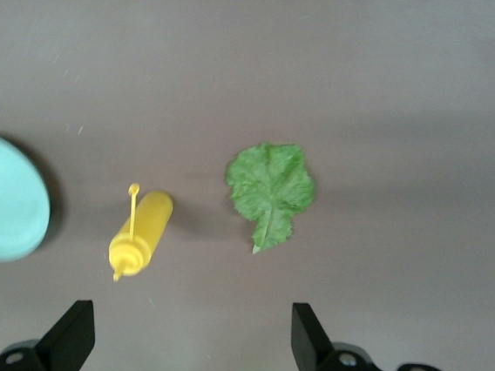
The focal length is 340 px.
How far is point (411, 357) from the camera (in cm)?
56.6
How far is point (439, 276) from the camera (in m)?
0.510
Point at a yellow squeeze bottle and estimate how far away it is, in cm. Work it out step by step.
Pixel: (133, 245)
Edges: (120, 229), (158, 242)
Size in pixels = √((158 - 120)² + (242 - 229)²) = 40 px
Physical size ≈ 4.7 cm
Distance = focal length × physical size / size in pixels = 340 × 4.7 / 40 = 40.0 cm
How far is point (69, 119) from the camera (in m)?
0.465
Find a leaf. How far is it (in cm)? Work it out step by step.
Pixel: (269, 181)
Edges: (255, 146), (290, 235)
Size in pixels = √((290 - 255)² + (235 - 146)²) = 96 px
Physical size ≈ 14.2 cm
Distance = focal length × physical size / size in pixels = 340 × 14.2 / 96 = 50.3 cm
